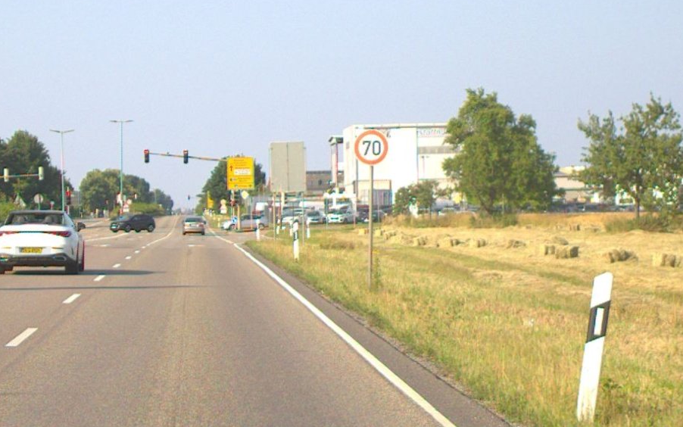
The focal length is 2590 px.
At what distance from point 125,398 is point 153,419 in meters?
1.77

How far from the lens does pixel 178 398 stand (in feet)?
64.9

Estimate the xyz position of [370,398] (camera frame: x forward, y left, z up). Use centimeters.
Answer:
(1996, -22, -141)

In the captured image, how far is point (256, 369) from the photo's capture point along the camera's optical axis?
23353 mm

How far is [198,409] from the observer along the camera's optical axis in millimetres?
18964

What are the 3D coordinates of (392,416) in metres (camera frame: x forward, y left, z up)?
(18.33, -0.36, -1.42)

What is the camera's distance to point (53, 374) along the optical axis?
73.9 feet

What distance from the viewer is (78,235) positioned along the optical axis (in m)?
53.8

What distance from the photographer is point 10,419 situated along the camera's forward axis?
702 inches

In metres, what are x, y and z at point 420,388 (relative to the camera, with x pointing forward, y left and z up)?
(20.82, -0.63, -1.40)

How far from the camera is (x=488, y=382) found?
72.3 ft

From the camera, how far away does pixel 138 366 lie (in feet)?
78.0

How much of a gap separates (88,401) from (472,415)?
304cm

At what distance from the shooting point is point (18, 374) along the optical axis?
22.4 meters

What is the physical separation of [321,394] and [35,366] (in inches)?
162
